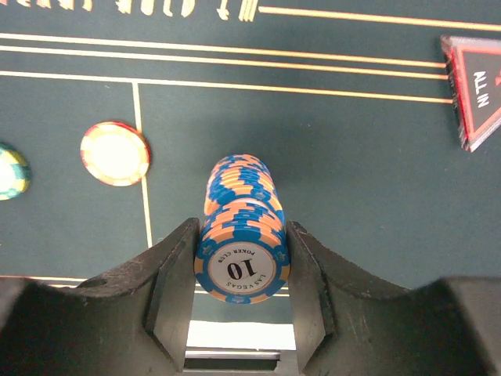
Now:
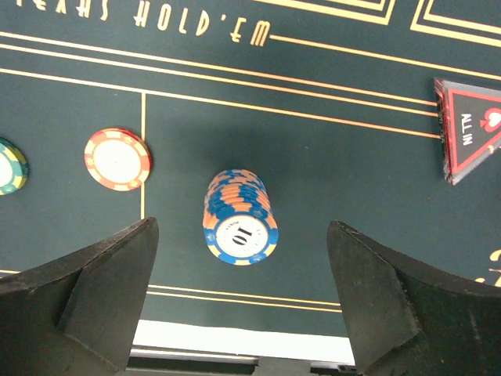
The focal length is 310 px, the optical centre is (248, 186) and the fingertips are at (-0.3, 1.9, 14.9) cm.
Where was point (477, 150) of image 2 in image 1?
[495, 111]
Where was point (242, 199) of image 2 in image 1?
[242, 182]
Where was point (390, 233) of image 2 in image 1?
[406, 212]
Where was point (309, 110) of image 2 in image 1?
[309, 85]
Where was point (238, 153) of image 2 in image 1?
[238, 138]
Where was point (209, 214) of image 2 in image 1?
[209, 200]
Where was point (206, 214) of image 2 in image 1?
[207, 200]
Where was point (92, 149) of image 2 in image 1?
[88, 145]
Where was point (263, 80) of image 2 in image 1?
[256, 57]
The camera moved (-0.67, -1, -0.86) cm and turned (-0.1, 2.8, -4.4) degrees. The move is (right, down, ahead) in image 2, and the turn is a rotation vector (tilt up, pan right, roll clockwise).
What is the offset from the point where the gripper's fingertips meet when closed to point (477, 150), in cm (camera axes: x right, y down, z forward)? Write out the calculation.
In image 1: (495, 111)
Lens distortion: small
Corrected for the turn = (495, 111) rotated by (0.1, -2.8, 4.4) degrees = (476, 131)
Disparity in y = 131 - 150 = -19 px
Pixels from centre = 131 - 186 = -55 px
Depth = (focal length · move down - pixels from centre · move ahead) / disparity = (310 · (-1) - (-55) · (-0.86)) / (-19) = (-310 - 47.3) / (-19) = -357.3 / (-19) = 18.8 cm
Right of the camera ≈ 14.1 cm
Down from the camera ≈ -2.2 cm
From the fingertips = (right, down, depth) - fingertips = (14.1, -2.2, 18.8) - (-0.3, 1.9, 14.9) = (14.4, -4.1, 3.9) cm
Is that point where the fingertips would close? no
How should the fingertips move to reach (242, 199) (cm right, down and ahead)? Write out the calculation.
In image 1: (242, 182)
Lens distortion: small
Corrected for the turn = (242, 182) rotated by (0.1, -2.8, 4.4) degrees = (227, 180)
Disparity in y = 180 - 199 = -19 px
Pixels from centre = 180 - 186 = -6 px
Depth = (focal length · move down - pixels from centre · move ahead) / disparity = (310 · (-1) - (-6) · (-0.86)) / (-19) = (-310 - 5.16) / (-19) = -315.16 / (-19) = 16.6 cm
Right of the camera = (x - centre x) · depth / focal length = (242 - 248) · 16.6 / 310 = -0.3 cm
Down from the camera = (y - centre y) · depth / focal length = (199 - 186) · 16.6 / 310 = 0.7 cm
From the fingertips = (right, down, depth) - fingertips = (-0.3, 0.7, 16.6) - (-0.3, 1.9, 14.9) = (0.0, -1.2, 1.7) cm
Is that point where the fingertips would close? no
